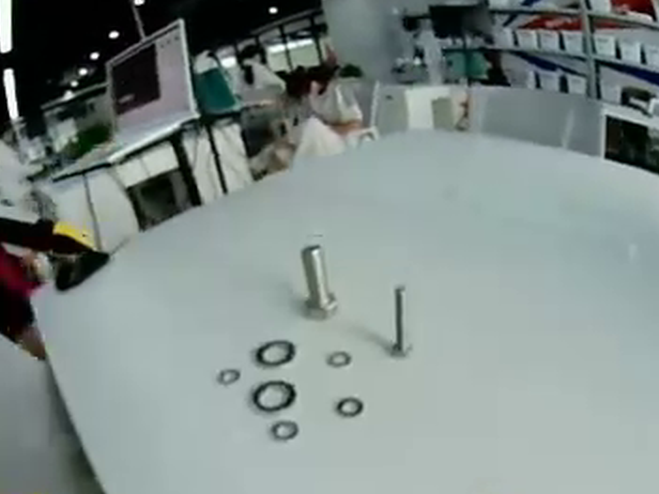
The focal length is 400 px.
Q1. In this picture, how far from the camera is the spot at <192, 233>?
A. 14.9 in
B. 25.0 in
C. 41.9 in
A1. B. 25.0 in

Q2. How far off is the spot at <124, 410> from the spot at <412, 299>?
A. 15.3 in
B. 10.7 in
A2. B. 10.7 in

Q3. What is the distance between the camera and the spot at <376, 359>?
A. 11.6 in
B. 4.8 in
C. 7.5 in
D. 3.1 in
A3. A. 11.6 in

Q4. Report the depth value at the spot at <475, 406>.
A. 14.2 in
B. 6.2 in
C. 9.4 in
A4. C. 9.4 in

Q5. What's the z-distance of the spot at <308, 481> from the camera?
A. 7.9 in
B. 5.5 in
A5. A. 7.9 in

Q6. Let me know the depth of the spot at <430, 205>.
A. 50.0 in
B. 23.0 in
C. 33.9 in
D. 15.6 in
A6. B. 23.0 in

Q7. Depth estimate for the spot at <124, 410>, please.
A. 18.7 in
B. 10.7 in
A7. B. 10.7 in

